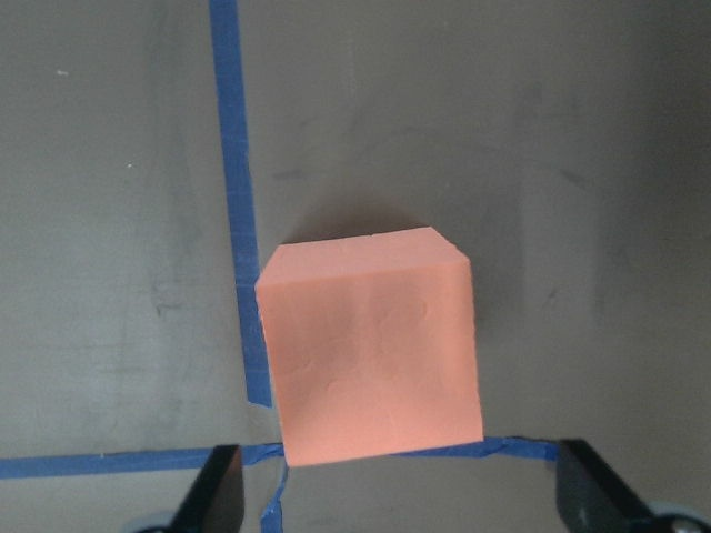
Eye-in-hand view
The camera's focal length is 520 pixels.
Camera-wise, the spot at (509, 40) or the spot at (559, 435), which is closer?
spot at (509, 40)
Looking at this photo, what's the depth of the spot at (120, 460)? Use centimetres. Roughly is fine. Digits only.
22
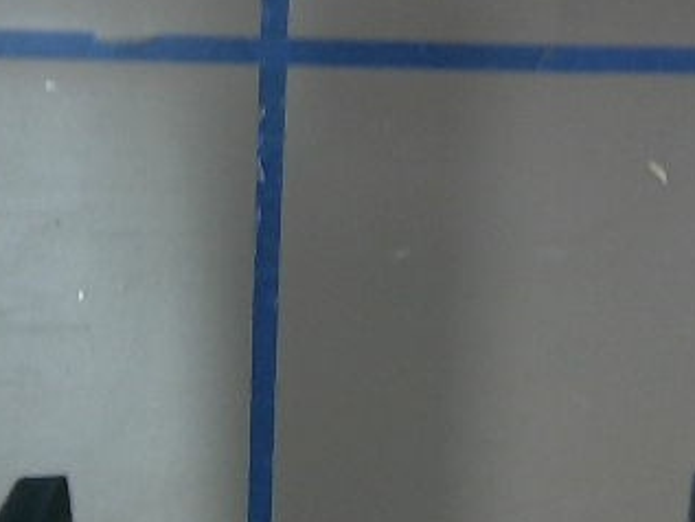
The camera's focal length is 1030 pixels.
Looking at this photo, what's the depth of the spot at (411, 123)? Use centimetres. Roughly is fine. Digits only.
38
